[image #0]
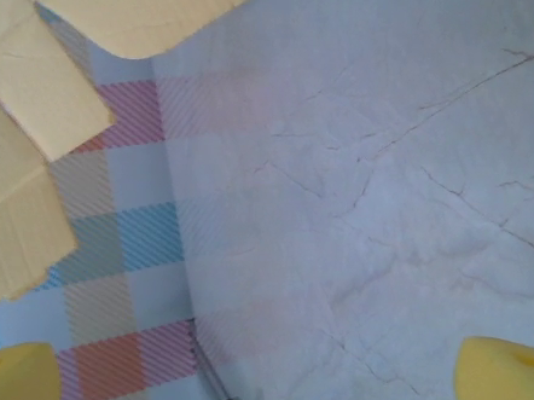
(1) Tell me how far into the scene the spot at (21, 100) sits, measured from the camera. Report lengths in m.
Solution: 0.171 metres.
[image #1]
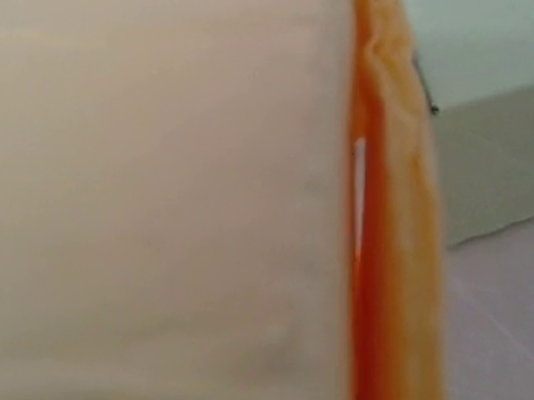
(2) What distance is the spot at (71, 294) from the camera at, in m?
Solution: 0.115 metres.
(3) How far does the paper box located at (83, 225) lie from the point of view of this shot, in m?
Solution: 0.123 metres.
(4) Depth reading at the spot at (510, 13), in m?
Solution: 0.103 metres.
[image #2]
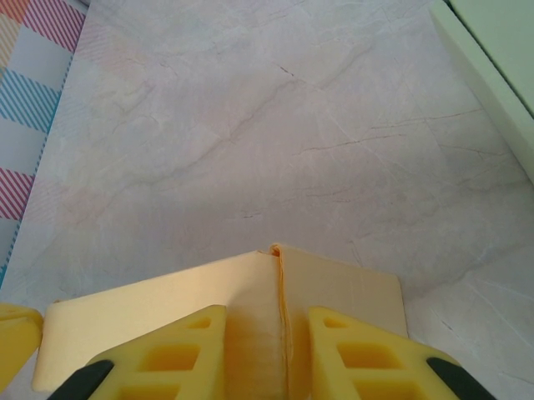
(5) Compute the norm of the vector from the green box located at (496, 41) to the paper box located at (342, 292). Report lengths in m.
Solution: 0.111 metres.
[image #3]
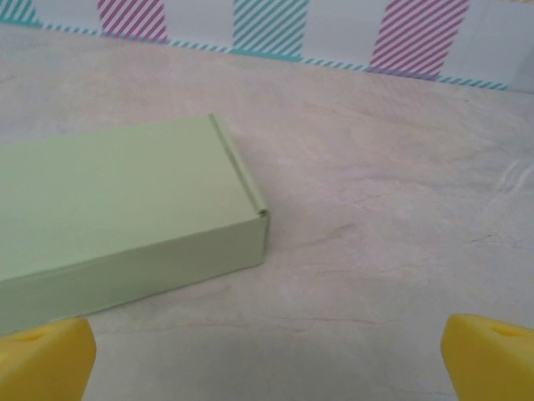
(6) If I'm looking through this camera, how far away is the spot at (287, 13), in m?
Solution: 0.411 metres.
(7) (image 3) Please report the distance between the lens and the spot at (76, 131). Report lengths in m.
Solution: 0.285 metres.
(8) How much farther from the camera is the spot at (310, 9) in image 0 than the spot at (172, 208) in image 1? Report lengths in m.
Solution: 0.066 metres.
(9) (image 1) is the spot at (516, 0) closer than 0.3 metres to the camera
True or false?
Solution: True.
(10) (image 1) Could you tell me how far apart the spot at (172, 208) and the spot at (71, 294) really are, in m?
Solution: 0.023 metres.
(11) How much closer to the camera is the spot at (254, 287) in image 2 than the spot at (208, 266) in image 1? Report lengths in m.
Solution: 0.021 metres.
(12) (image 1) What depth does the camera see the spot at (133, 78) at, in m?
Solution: 0.143 metres.
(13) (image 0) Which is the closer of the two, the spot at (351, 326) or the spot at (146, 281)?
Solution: The spot at (351, 326).
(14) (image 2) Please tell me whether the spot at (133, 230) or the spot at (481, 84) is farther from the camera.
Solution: The spot at (133, 230).
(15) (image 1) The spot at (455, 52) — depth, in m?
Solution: 0.103 metres.
